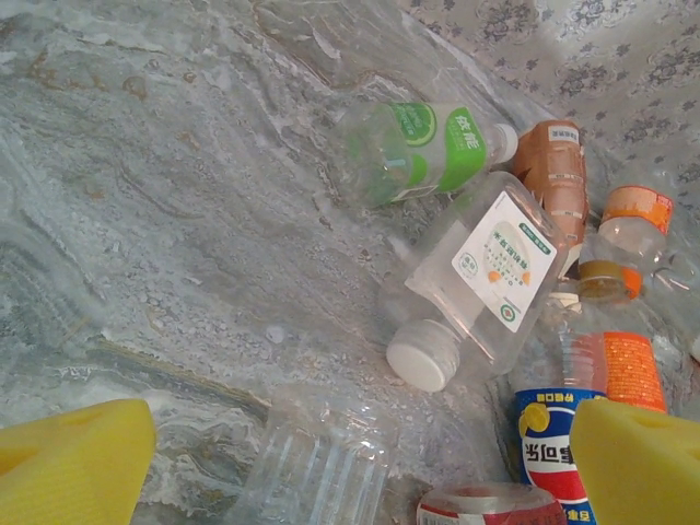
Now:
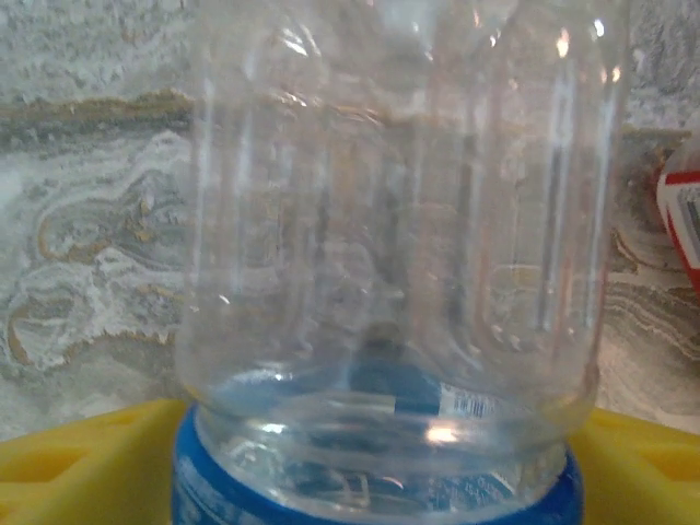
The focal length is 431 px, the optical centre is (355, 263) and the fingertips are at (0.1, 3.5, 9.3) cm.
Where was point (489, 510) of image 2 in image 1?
out of view
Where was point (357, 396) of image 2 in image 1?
out of view
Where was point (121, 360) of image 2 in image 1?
[160, 520]
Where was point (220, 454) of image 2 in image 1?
out of view
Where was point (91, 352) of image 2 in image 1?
[146, 510]
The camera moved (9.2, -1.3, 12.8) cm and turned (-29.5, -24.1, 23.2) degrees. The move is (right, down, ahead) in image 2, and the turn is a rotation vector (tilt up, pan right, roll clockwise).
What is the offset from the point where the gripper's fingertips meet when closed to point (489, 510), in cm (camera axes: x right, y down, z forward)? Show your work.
Match in image 1: out of view, so can't triangulate
Depth: about 7.4 cm
Right of the camera = (x - centre x) * depth / focal length = (489 - 355) * 7.4 / 431 = 2.3 cm
Down from the camera = (y - centre y) * depth / focal length = (510 - 263) * 7.4 / 431 = 4.2 cm
Offset = (right, down, depth) - fingertips = (2.3, 4.2, 7.4) - (0.1, 3.5, 9.3) = (2.2, 0.7, -1.9) cm
Would the fingertips close on that exact spot? maybe
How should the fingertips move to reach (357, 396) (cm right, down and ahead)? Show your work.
Match in image 1: out of view, so can't triangulate
Depth: about 9.5 cm
Right of the camera = (x - centre x) * depth / focal length = (357 - 355) * 9.5 / 431 = 0.0 cm
Down from the camera = (y - centre y) * depth / focal length = (396 - 263) * 9.5 / 431 = 2.9 cm
Offset = (right, down, depth) - fingertips = (0.0, 2.9, 9.5) - (0.1, 3.5, 9.3) = (-0.1, -0.6, 0.2) cm
Would the fingertips close on that exact spot? yes
